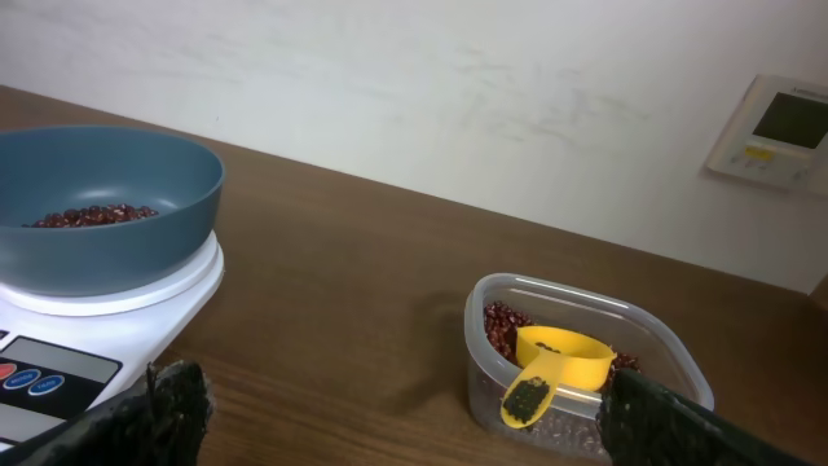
What distance along the pointing axis separates the jaws from the scoop at (556,363), in m?

0.130

What's the straight-line gap from fingertip to the bowl at (105,181), in m?

0.375

distance left right from fingers to the scoop at (556,363), in m? Use signs: + is left.

-0.089

